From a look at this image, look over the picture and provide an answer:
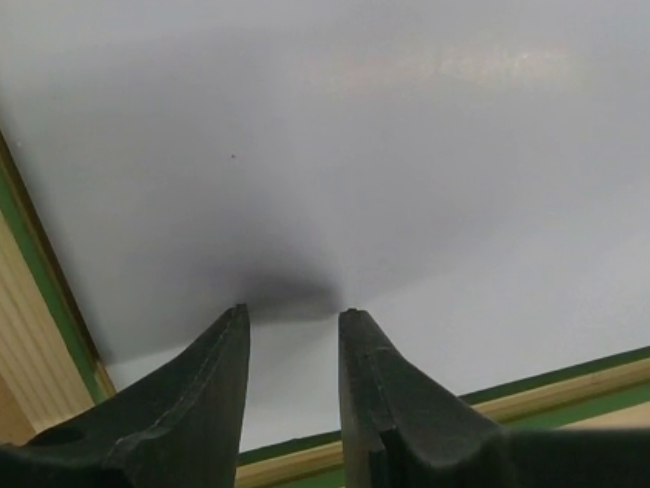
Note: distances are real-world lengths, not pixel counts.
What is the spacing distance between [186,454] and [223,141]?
0.068 meters

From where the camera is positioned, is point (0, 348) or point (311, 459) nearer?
point (0, 348)

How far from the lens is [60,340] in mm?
127

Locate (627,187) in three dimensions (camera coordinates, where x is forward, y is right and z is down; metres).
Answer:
(0.160, 0.080, -0.015)

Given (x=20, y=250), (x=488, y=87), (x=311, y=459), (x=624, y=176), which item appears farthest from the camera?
(x=311, y=459)

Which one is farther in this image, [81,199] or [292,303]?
[292,303]

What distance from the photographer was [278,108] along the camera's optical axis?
0.409 feet

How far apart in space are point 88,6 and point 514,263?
0.119 m

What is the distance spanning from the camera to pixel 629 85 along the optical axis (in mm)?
143

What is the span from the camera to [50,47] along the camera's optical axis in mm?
107

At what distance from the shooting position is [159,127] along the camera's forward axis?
120mm

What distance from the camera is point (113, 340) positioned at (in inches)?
5.69

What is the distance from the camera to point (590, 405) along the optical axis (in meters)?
0.194

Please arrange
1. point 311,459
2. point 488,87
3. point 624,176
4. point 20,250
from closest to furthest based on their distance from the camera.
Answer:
point 20,250
point 488,87
point 624,176
point 311,459

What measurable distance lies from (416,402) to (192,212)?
0.068 metres

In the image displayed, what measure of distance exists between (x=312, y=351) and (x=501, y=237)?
0.058 m

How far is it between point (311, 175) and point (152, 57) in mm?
41

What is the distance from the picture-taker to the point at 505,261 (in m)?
0.163

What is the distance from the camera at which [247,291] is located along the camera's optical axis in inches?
5.77

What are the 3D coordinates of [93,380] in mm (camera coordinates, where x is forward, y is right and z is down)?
(141, -54, 32)

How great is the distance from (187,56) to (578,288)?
0.416 feet

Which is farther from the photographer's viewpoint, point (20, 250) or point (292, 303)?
point (292, 303)

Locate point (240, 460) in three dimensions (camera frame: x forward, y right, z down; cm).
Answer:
(17.8, -2.5, 6.4)
